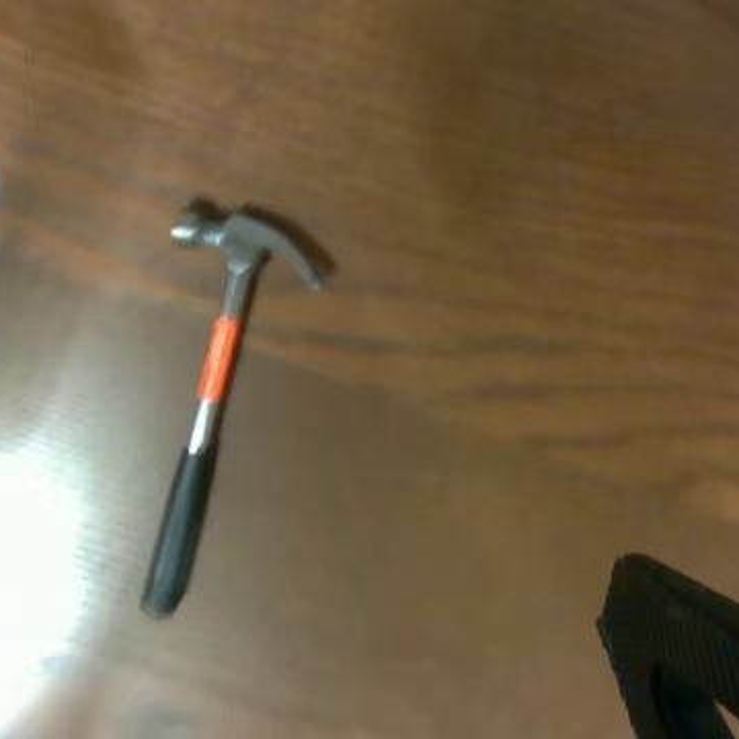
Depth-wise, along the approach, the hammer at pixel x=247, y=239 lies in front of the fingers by 8.0 in.
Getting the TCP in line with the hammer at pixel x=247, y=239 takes 0.6 in left and 0.2 in up.
